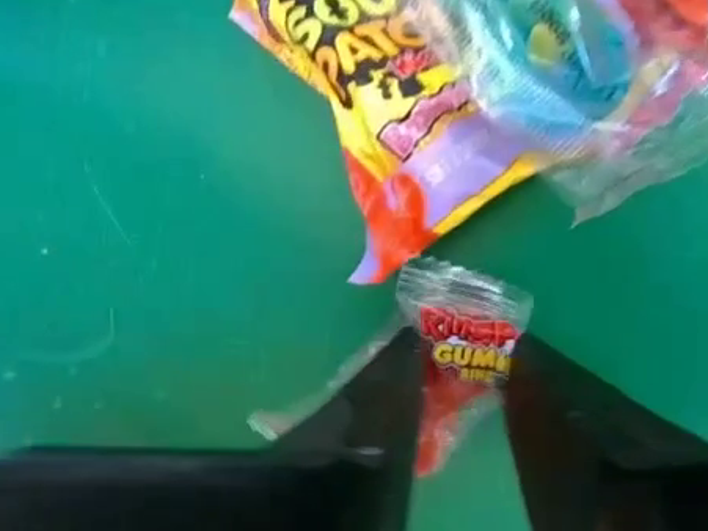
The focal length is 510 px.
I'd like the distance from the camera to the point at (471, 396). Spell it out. Ten centimetres.
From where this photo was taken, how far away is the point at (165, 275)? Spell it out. Fourteen centimetres.
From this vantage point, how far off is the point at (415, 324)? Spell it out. Ten centimetres.
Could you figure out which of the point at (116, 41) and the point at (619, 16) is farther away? The point at (116, 41).
